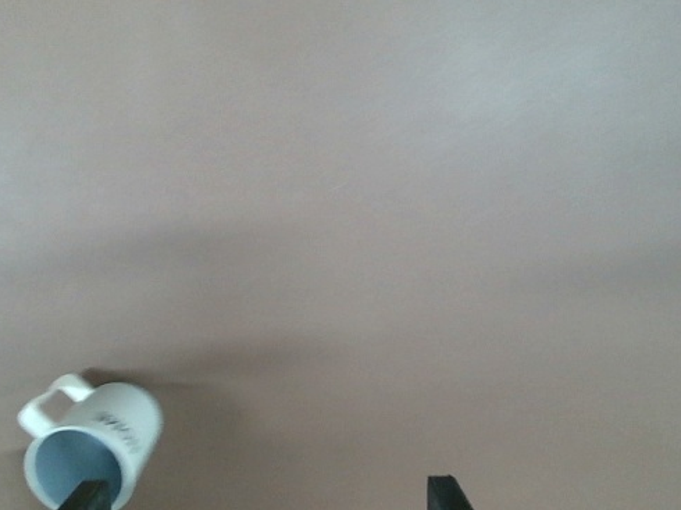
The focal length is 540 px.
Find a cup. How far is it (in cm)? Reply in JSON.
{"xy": [104, 439], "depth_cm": 41.0}
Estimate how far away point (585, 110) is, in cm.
43.8
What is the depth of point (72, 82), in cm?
44.6
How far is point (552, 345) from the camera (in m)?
0.487
